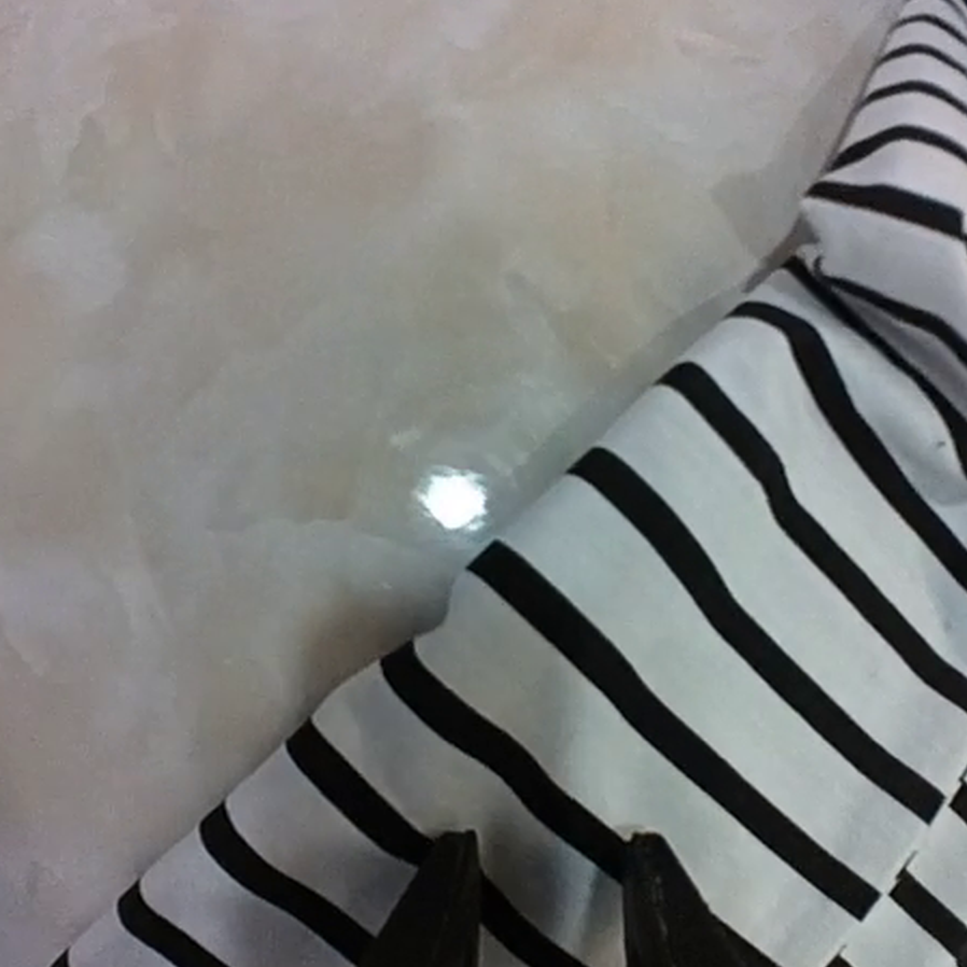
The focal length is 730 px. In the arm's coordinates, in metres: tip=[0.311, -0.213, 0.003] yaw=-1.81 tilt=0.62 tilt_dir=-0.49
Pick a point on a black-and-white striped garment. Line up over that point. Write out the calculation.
Black-and-white striped garment: at (873, 619)
Spot straight below the gripper: (552, 867)
Error right in the picture ≈ 0.048 m
Error up in the picture ≈ 0.033 m
Picture right, in the arm's axes = (cos(yaw), sin(yaw)) = (cos(-1.81), sin(-1.81)) = (-0.237, -0.972)
Picture up, in the arm's axes = (-sin(yaw), cos(yaw)) = (0.972, -0.237)
Move = error right × picture right + error up × picture up = 0.048 × (-0.237, -0.972) + 0.033 × (0.972, -0.237) = (0.021, -0.054) m
New position = tip + move = (0.311, -0.213) + (0.021, -0.054) = (0.332, -0.267) m
Distance to move = √(0.021² + (-0.054)²) = 0.058 m
Lined up before moving (within 0.02 m)? 0.058 ≥ 0.02, so no
